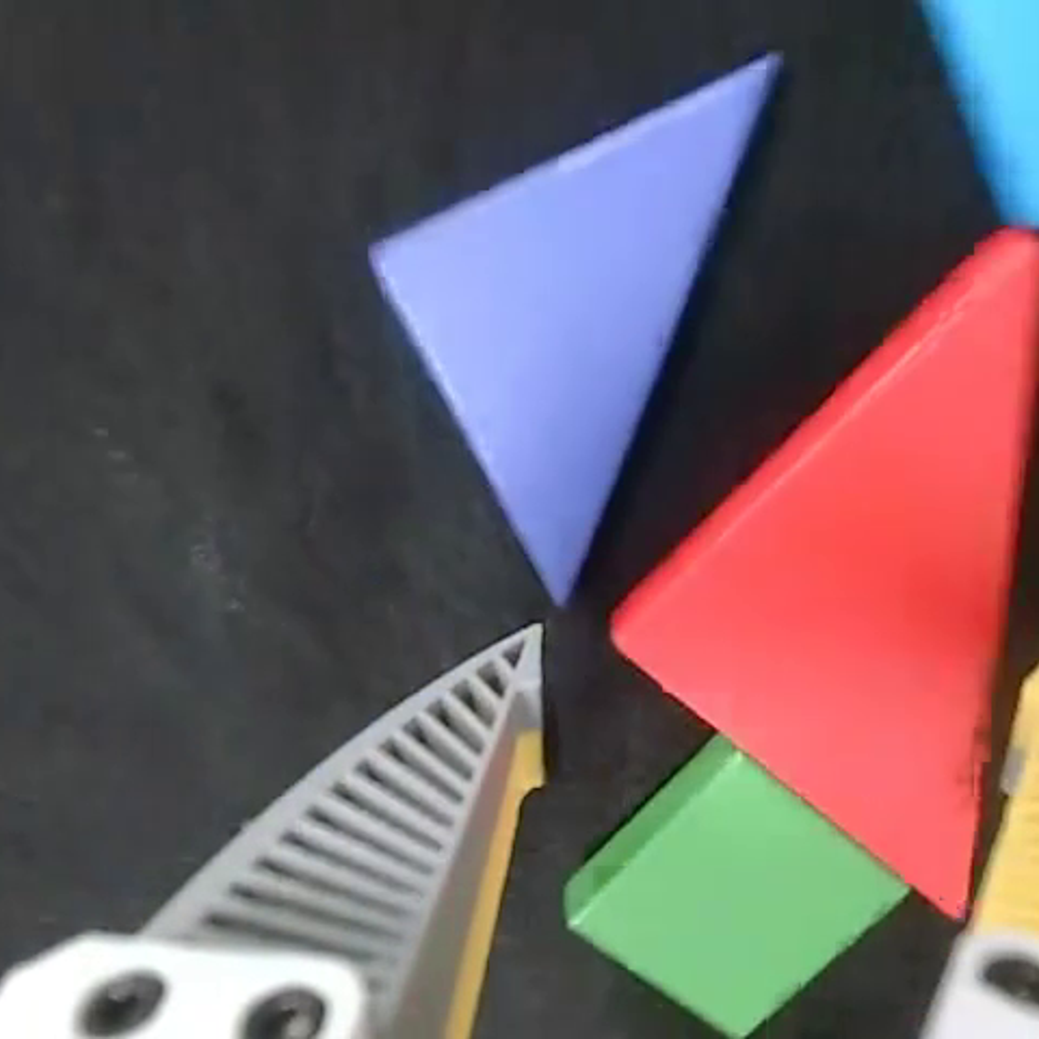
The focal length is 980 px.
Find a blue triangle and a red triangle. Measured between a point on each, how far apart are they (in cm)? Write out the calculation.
Blue triangle: at (537, 293), depth ≈ 11.0 cm
Red triangle: at (823, 622), depth ≈ 11.8 cm
Offset across the image ≈ 5.1 cm
Depth offset = 11.8 − 11.0 = 0.8 cm
Distance = √(offset across the image² + depth offset²) = √(5.1² + 0.8²) = 5.2 cm
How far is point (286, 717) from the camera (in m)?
0.14
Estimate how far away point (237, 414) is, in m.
0.12
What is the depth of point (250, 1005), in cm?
6.9
